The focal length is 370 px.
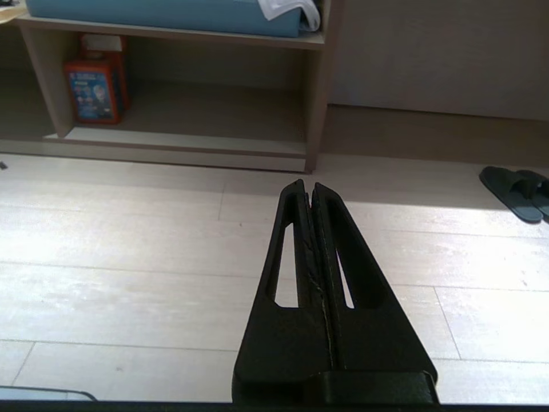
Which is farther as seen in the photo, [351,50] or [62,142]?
[351,50]

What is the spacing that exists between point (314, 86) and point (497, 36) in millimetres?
896

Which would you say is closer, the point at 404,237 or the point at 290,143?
the point at 404,237

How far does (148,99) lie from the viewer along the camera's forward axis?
1398 millimetres

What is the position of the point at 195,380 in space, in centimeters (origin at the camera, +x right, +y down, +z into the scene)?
(-15.3, 34.1, 72.3)

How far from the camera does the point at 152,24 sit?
976 mm

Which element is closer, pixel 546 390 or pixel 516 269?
pixel 546 390

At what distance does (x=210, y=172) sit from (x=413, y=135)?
840 mm

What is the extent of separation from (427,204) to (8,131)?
4.462ft

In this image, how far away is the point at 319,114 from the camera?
111.0 cm

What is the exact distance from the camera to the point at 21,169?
116.1cm

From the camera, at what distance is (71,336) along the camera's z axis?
2.531 ft

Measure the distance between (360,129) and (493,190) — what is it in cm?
53.8

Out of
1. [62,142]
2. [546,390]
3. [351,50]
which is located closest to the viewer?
[546,390]

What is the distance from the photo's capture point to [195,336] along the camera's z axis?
790 millimetres

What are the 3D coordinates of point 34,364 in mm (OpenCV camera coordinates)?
(-468, 309, 723)

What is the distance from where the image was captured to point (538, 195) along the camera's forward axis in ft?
3.984

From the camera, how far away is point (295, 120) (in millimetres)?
1362

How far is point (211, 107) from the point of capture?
54.72 inches

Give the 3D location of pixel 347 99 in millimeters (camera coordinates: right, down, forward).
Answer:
(322, -469, 1621)

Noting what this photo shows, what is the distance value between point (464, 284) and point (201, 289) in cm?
67.1

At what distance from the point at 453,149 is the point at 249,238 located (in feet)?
3.040

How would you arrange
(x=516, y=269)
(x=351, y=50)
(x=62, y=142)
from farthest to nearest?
(x=351, y=50) → (x=62, y=142) → (x=516, y=269)
